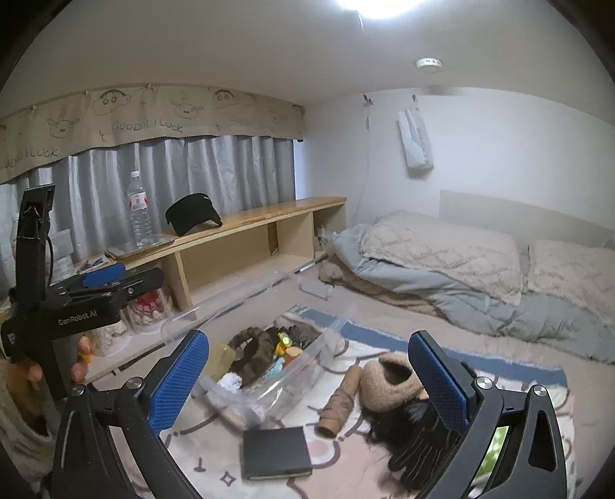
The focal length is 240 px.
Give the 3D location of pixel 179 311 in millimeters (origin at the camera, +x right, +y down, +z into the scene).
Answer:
(-479, 172, 768)

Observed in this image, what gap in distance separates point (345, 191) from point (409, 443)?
1.302 metres

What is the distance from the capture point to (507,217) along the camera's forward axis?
841mm

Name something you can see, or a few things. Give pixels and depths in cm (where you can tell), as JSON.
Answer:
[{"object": "beige fuzzy hat", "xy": [388, 380], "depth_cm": 41.5}, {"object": "clear plastic bin", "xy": [304, 368]}, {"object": "black notebook", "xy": [275, 453], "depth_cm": 30.8}, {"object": "twine roll", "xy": [339, 403], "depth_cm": 42.3}]

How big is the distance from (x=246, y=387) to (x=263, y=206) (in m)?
0.998

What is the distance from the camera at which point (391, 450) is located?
329 mm

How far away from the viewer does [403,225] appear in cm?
93.5

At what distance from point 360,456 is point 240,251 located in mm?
1013

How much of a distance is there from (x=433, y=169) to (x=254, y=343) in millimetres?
1113

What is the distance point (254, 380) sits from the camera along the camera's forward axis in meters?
0.452

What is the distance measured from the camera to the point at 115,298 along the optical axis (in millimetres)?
116

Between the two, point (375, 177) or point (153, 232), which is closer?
point (153, 232)

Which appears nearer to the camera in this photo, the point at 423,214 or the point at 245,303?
the point at 245,303

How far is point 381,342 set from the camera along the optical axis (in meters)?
0.647

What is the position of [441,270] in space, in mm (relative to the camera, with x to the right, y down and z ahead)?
(464, 22, 748)

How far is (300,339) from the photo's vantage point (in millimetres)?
619

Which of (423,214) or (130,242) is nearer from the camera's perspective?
(130,242)

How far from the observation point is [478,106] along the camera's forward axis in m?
0.736
